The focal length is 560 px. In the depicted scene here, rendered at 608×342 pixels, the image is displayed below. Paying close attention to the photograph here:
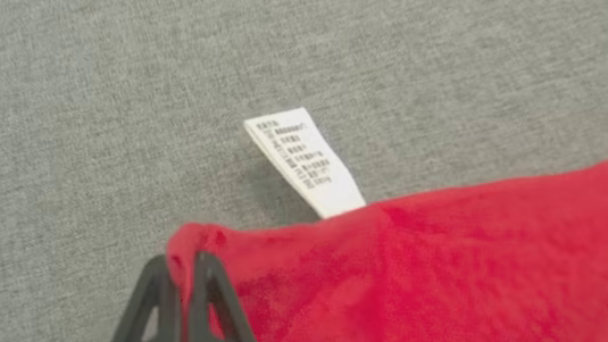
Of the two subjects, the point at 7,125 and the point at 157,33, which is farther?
the point at 157,33

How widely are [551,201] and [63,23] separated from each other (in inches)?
6.26

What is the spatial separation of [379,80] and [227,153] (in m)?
0.051

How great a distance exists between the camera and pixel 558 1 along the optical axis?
200 mm

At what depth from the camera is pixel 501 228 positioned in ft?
0.512

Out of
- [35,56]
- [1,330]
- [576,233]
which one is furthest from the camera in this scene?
[35,56]

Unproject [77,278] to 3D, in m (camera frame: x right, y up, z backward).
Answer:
(-0.061, -0.029, -0.141)

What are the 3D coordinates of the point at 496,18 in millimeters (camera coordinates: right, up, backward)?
(57, 46, -195)

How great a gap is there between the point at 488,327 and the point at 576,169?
0.178ft

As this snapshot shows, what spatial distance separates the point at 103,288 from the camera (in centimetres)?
14.1

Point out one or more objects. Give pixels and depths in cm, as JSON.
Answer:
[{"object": "label", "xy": [304, 163], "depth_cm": 15.7}]

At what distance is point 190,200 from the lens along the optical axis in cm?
15.5

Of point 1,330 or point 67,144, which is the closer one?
point 1,330

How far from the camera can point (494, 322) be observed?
0.144 metres

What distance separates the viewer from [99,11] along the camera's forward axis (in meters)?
0.189

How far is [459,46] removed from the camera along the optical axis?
0.618 ft

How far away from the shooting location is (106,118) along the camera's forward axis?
16.7 centimetres
